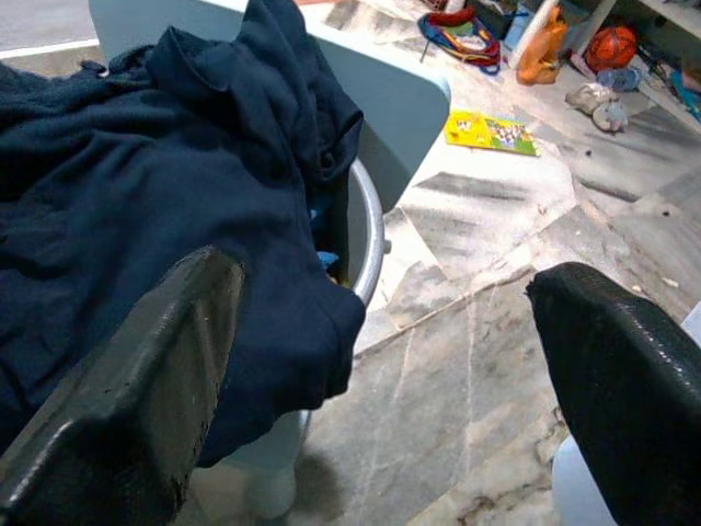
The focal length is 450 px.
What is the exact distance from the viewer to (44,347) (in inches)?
8.23

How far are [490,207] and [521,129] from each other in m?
0.392

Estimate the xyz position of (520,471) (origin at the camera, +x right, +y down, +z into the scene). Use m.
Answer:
(0.315, 0.388, 0.815)

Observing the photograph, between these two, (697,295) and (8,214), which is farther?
(697,295)

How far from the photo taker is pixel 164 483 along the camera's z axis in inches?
2.59

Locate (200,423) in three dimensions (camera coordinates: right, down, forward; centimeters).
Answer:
(-2.7, 2.9, 8.0)

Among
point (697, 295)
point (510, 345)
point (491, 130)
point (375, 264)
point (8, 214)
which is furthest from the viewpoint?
point (491, 130)

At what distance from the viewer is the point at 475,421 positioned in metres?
0.852

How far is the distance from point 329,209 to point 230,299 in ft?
0.993

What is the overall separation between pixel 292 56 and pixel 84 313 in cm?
24.7

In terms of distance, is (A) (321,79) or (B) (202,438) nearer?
(B) (202,438)

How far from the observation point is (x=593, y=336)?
0.250 ft

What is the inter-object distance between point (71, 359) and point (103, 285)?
0.040 m

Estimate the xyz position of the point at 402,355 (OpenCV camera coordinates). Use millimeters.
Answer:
(105, 190, 898)

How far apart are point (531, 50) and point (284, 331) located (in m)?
1.610

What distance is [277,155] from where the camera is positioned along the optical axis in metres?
0.334

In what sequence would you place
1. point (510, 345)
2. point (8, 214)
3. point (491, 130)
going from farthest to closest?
point (491, 130), point (510, 345), point (8, 214)

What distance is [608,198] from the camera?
1290mm

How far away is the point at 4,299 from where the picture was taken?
0.213 metres

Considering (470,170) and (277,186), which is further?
(470,170)

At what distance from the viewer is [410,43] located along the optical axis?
1.553 m

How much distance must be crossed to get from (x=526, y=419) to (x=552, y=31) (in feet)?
4.187

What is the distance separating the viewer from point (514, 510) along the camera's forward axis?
77.6cm
